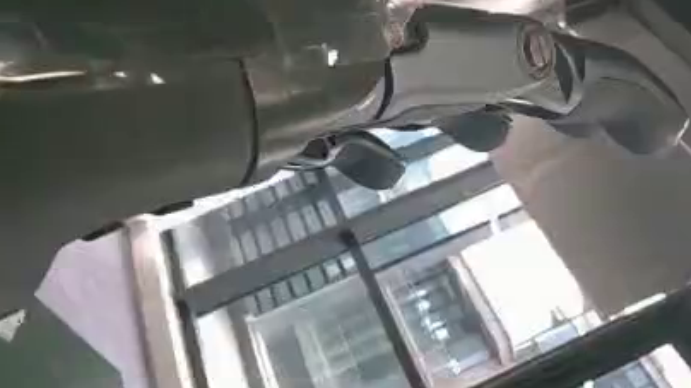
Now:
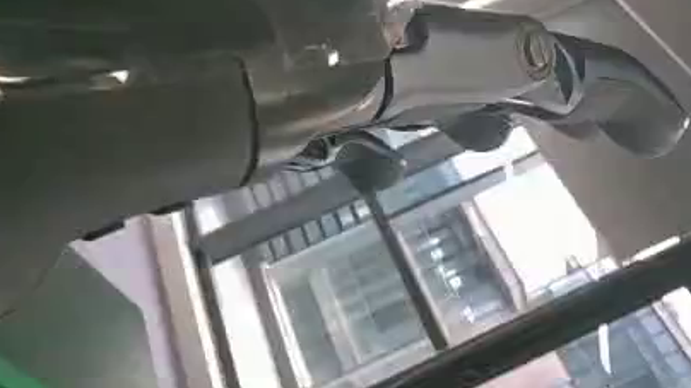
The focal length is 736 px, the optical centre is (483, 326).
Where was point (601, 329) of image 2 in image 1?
[587, 384]
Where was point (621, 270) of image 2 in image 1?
[607, 326]
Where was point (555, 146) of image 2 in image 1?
[540, 202]
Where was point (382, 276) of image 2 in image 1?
[368, 326]
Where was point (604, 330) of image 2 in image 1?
[590, 386]
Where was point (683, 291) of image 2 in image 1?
[668, 347]
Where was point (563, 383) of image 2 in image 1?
out of view
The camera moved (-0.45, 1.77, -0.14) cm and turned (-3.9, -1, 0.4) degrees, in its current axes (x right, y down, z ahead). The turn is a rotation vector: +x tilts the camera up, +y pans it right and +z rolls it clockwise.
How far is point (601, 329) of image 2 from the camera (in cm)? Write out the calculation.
In image 1: (587, 384)
Lens distortion: small
Without the rotation = (587, 384) rotated by (3.9, 1, -0.4) degrees = (600, 333)
Parallax in y = 333 - 329 = 4 px, too small to triangulate
Depth ≈ 297.7 cm
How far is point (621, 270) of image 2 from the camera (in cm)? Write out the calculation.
In image 1: (607, 326)
Lens distortion: small
Without the rotation = (607, 326) rotated by (3.9, 1, -0.4) degrees = (620, 275)
Parallax in y = 275 - 270 = 5 px, too small to triangulate
Depth ≈ 299.2 cm
